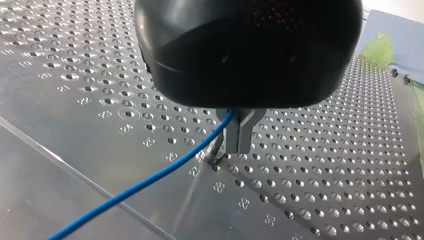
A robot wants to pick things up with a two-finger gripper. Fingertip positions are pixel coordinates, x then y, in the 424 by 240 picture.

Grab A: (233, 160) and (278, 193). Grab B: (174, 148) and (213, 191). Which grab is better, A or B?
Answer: B

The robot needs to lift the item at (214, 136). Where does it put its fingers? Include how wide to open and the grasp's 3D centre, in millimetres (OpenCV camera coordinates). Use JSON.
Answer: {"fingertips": [[178, 151], [218, 184]], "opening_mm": 31, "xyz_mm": [-10, 22, 174]}

